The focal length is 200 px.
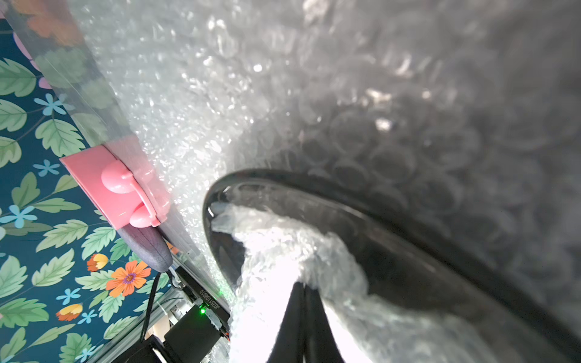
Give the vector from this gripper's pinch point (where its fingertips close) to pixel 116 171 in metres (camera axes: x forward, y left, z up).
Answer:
(0.138, 0.202, 0.059)

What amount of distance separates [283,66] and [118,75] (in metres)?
0.115

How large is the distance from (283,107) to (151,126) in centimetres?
10.4

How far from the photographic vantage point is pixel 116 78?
11.6 cm

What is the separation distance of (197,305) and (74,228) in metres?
0.310

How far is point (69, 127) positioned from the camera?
367mm

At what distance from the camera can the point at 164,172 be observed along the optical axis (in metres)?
0.154

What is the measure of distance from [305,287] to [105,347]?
75.6 cm

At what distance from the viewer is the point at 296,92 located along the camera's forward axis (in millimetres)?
55

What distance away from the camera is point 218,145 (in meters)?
0.093

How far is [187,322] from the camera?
1.070 feet

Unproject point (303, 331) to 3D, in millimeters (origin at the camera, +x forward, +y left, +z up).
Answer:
(70, -4, -49)

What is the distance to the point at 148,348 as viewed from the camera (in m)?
0.298

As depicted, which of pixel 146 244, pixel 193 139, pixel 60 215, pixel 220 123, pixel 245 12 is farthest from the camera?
pixel 60 215

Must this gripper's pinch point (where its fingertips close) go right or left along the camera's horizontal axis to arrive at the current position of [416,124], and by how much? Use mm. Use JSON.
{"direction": "right", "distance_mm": 27}

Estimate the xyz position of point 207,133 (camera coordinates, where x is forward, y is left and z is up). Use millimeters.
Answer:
(93, 39, 20)

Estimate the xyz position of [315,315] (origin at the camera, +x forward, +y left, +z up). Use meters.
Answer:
(0.074, -0.009, -0.046)

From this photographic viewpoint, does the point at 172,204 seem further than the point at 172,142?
Yes

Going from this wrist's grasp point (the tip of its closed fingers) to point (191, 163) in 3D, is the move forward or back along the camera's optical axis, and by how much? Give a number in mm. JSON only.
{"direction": "forward", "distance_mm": 24}

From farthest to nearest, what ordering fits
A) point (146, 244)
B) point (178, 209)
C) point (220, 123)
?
point (146, 244), point (178, 209), point (220, 123)

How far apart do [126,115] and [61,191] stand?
16.34 inches

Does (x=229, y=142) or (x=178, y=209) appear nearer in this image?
(x=229, y=142)

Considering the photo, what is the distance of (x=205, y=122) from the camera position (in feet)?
0.291

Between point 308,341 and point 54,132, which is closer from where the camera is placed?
point 308,341

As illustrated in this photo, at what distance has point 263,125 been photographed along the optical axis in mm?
69

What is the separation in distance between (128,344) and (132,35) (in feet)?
2.479

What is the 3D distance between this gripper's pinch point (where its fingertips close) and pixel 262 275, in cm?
2.1
